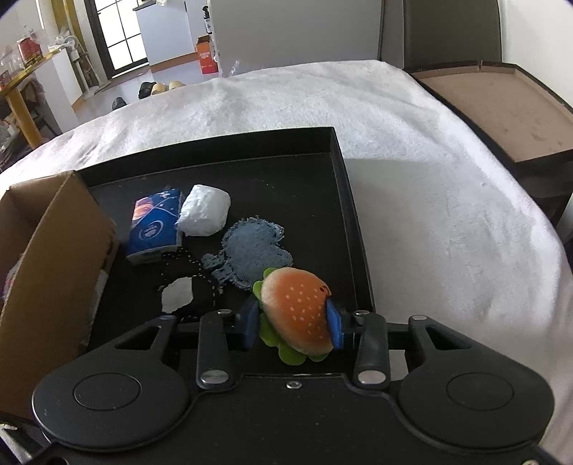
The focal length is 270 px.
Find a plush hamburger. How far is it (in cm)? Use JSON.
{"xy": [297, 308], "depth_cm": 11.4}
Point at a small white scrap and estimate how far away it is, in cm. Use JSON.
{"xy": [177, 295], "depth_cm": 15.9}
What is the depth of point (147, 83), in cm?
140.6
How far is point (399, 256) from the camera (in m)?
0.182
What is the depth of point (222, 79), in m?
0.422
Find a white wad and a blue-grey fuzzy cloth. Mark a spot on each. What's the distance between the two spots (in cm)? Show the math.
White wad: pixel (204, 211), depth ≈ 18.7 cm
Blue-grey fuzzy cloth: pixel (251, 254), depth ≈ 17.9 cm
Difference in the image plane ≈ 4.7 cm
Depth difference = 18.7 - 17.9 = 0.8 cm
Total distance = √(difference in the image plane² + depth difference²) = √(4.7² + 0.8²) = 4.8 cm
